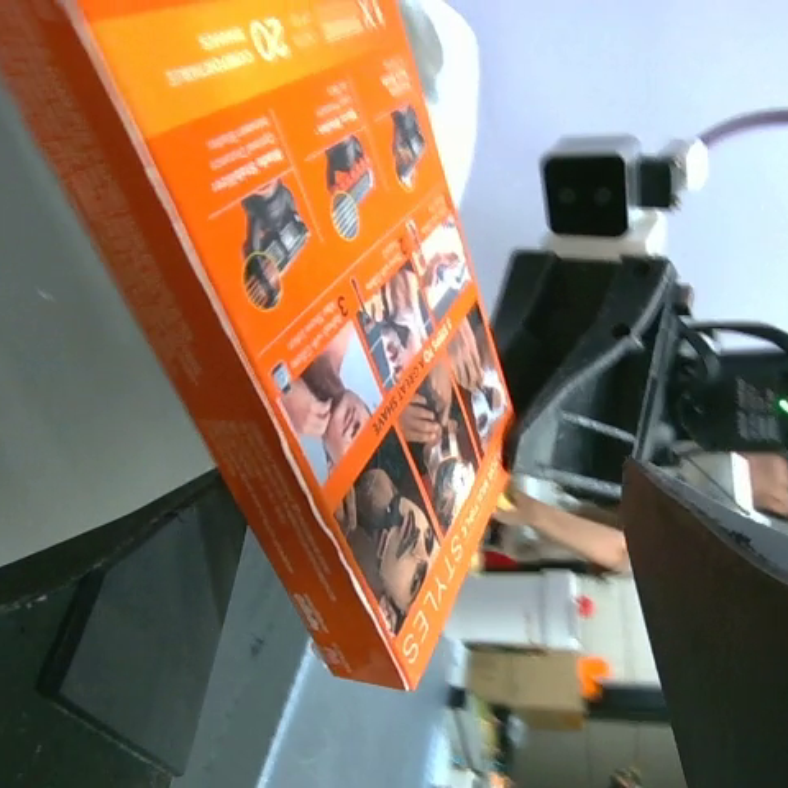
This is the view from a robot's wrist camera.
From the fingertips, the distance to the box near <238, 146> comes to 8 cm.
